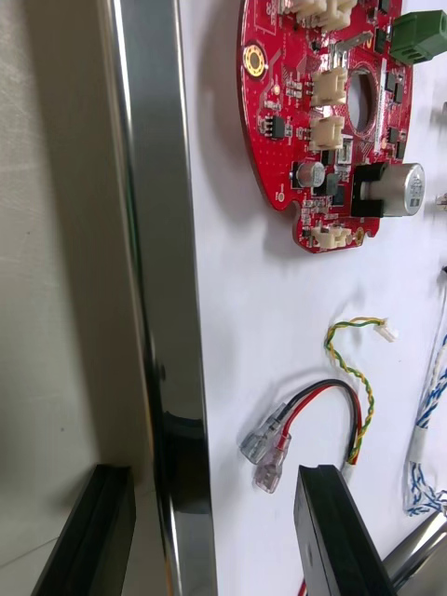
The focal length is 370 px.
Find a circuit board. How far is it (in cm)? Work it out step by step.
Position in the image: (277, 115)
Opposite edges: (325, 33), (325, 250)
Apparent span = 250 − 33 = 217 px
True span ≈ 6.3 cm
Distance = focal length × true span / apparent span = 370 × 6.3 / 217 = 10.7 cm
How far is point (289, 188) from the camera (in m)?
0.108
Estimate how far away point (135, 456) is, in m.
0.105
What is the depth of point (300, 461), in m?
0.154
